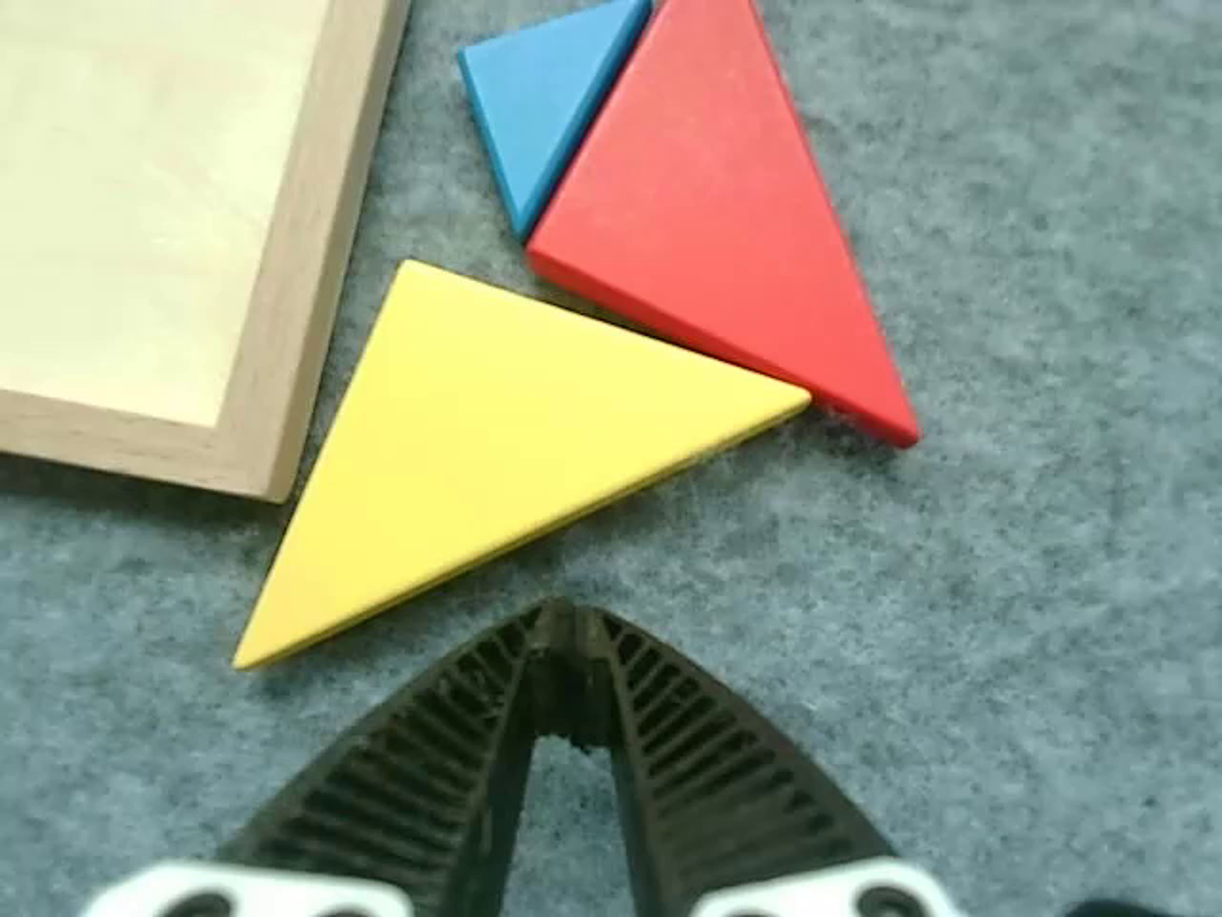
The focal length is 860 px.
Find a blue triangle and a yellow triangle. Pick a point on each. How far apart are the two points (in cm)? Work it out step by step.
Blue triangle: at (541, 81), depth ≈ 14.1 cm
Yellow triangle: at (499, 415), depth ≈ 13.1 cm
Gap across the image ≈ 5.5 cm
Depth gap = 14.1 − 13.1 = 1.0 cm
Total distance = √(gap across the image² + depth gap²) = √(5.5² + 1.0²) = 5.6 cm
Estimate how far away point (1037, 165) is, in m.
0.15
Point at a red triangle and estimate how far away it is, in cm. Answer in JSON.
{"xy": [690, 218], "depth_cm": 13.6}
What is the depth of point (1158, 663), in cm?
13.6
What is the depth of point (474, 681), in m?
0.11
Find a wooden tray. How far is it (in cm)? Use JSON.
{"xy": [188, 142], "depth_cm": 14.5}
